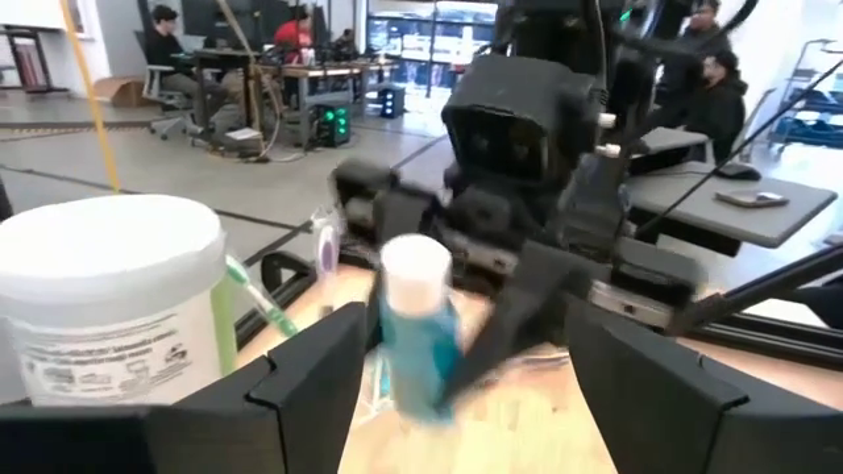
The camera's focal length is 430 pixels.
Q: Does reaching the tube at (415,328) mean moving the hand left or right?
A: left
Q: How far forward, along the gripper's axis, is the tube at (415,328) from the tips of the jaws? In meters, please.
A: around 0.031 m
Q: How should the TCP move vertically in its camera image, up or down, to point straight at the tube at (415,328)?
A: down
